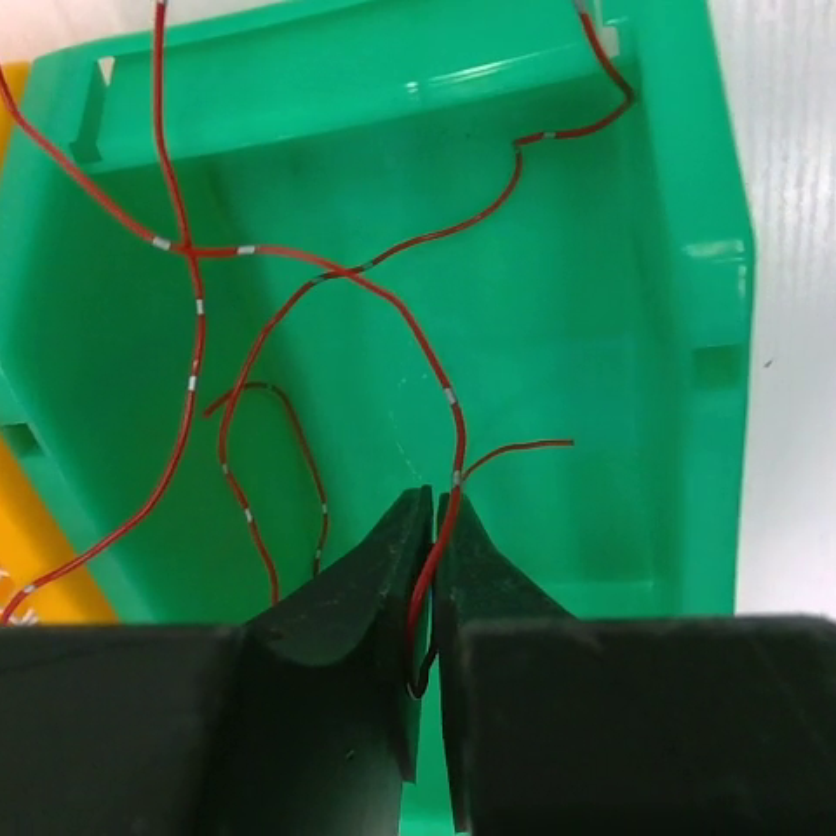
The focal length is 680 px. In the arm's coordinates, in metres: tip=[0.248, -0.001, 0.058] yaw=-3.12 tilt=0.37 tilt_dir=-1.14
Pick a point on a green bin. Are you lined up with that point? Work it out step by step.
Green bin: at (718, 349)
Spot straight below the gripper: (464, 403)
Error right in the image ≈ 0.044 m
Error up in the image ≈ 0.054 m
Image right, in the arm's axes = (cos(yaw), sin(yaw)) = (cos(-3.12), sin(-3.12)) = (-1.000, -0.022)
Image up, in the arm's axes = (-sin(yaw), cos(yaw)) = (0.022, -1.000)
Move = error right * image right + error up * image up = 0.044 * (-1.000, -0.022) + 0.054 * (0.022, -1.000) = (-0.043, -0.055) m
New position = tip + move = (0.248, -0.001) + (-0.043, -0.055) = (0.205, -0.056) m
Distance to move = sqrt((-0.043)^2 + (-0.055)^2) = 0.070 m
Lined up (within 0.02 m)? 0.070 >= 0.02, so no
